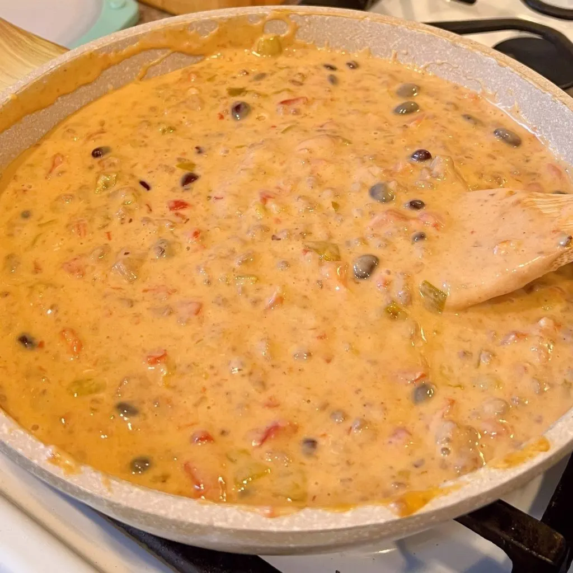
The physical length of the diced tomato piece at (272, 432) comes to roughly 0.021m.
To fit around the diced green pepper at (245, 469), the fingers should spread 0.013m.
The distance from the camera to the diced green pepper at (245, 469) is 0.419m.
